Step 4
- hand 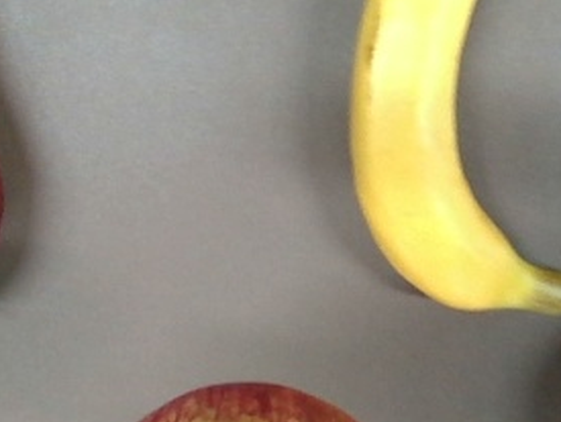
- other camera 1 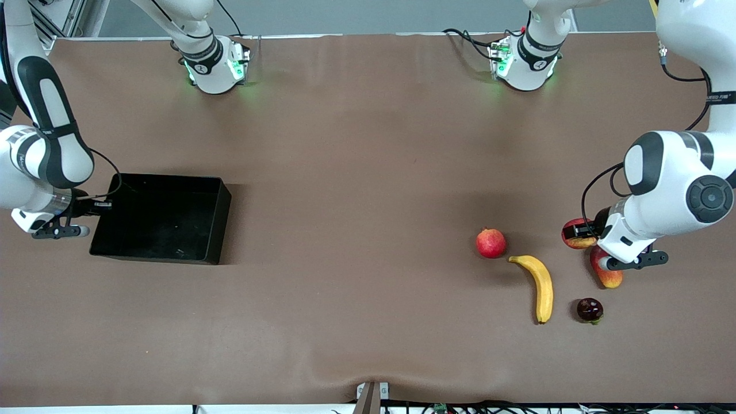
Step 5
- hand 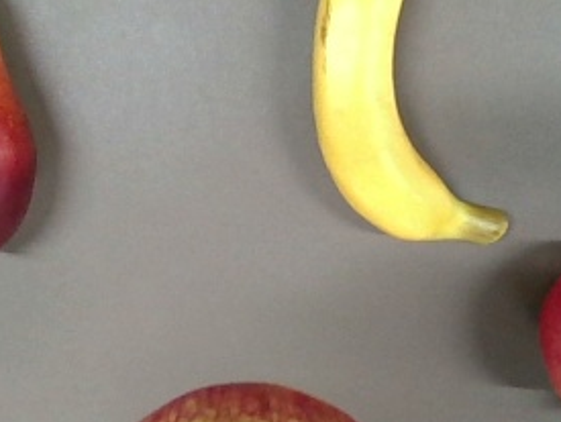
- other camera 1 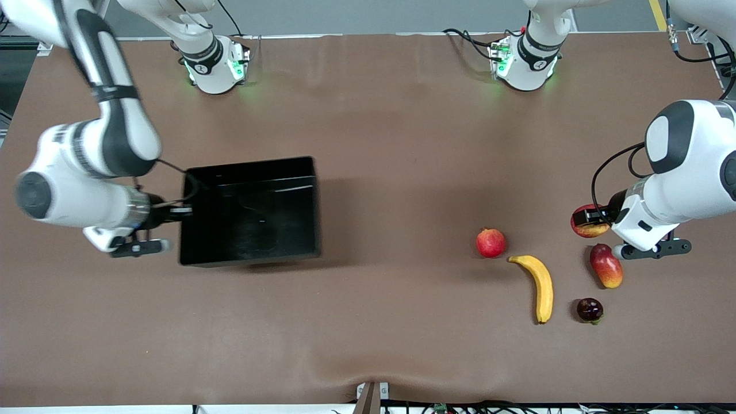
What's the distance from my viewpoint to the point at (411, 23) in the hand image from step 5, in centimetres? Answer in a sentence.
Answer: Along the camera's viewing axis, the point at (411, 23) in the hand image from step 5 is 37.5 centimeters out.
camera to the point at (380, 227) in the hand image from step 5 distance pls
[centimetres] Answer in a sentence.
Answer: The camera sees the point at (380, 227) in the hand image from step 5 at a depth of 36.7 centimeters.
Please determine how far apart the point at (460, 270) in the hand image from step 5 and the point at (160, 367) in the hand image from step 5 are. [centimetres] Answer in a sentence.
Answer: The real-world distance between the point at (460, 270) in the hand image from step 5 and the point at (160, 367) in the hand image from step 5 is approximately 16.3 centimeters.
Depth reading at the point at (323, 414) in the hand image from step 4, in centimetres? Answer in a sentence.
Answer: The z-distance from the camera to the point at (323, 414) in the hand image from step 4 is 15.1 centimeters.
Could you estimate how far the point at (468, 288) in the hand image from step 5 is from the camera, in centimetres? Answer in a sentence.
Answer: Along the camera's viewing axis, the point at (468, 288) in the hand image from step 5 is 39.6 centimeters out.
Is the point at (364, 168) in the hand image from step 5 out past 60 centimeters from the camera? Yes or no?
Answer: no
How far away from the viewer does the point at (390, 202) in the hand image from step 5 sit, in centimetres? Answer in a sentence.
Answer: The camera depth at the point at (390, 202) in the hand image from step 5 is 35.6 centimeters.
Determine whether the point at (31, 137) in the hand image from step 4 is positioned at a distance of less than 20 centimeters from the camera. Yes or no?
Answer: no
